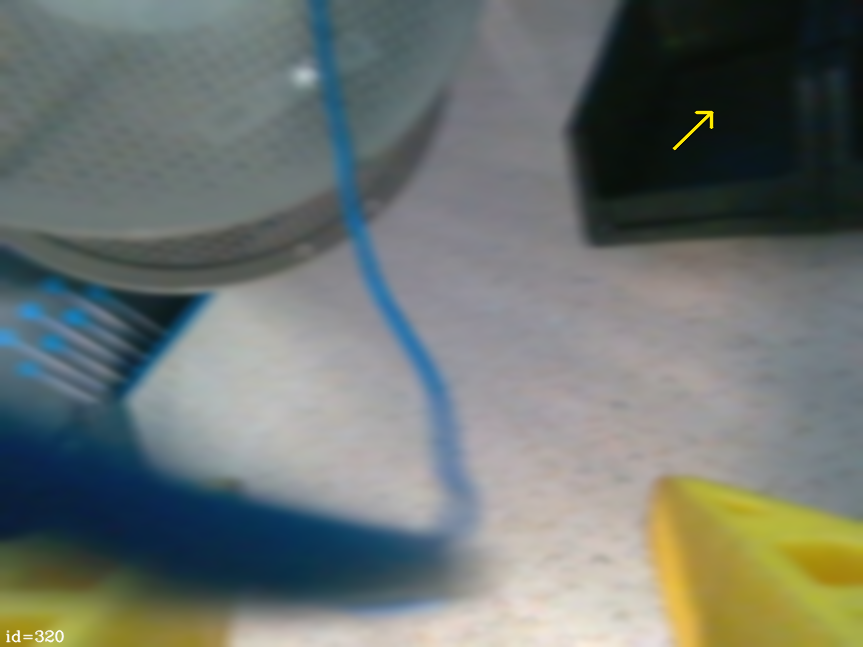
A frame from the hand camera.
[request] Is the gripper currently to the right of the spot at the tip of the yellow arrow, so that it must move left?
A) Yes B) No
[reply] B
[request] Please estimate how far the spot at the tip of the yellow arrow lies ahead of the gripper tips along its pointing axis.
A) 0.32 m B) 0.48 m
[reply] A
